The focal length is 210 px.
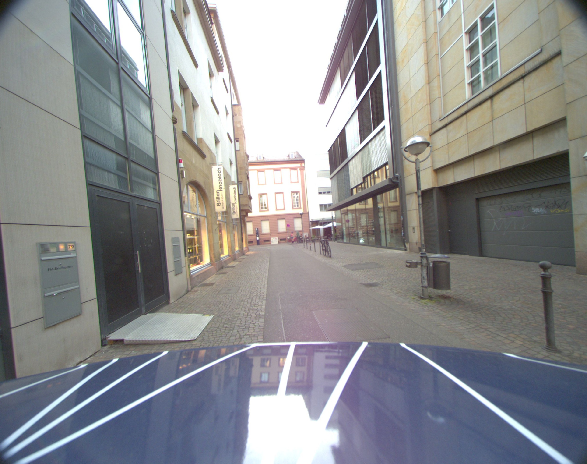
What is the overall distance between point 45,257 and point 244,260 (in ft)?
39.6

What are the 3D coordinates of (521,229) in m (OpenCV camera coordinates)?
(7.41, -0.08, 6.92)

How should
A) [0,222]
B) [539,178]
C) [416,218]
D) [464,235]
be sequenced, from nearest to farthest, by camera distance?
[0,222]
[539,178]
[464,235]
[416,218]

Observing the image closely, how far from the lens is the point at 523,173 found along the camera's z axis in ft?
21.9

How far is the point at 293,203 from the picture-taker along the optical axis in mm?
35705

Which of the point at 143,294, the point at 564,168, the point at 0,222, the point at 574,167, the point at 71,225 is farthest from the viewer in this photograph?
the point at 564,168

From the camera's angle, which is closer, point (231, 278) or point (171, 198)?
point (171, 198)

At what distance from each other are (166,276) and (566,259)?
10670 mm

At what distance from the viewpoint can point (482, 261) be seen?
26.6ft

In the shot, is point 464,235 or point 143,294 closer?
point 143,294

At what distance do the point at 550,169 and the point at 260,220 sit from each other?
31.8 m

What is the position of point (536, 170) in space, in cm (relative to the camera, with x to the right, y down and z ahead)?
(719, -182, 636)

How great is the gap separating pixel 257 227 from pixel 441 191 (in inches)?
1118

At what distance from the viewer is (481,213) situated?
26.9 ft

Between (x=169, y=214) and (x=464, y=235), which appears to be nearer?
(x=169, y=214)

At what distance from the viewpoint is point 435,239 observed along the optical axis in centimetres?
1005

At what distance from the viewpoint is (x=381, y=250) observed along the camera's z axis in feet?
46.7

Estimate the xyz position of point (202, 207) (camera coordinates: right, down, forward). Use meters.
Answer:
(-4.02, -1.08, 9.32)

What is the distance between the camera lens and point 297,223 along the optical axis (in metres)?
35.9

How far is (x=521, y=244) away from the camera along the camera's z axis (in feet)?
22.8

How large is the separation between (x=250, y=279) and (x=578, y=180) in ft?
30.6

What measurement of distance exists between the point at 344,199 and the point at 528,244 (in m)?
14.9

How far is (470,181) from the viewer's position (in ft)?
26.2
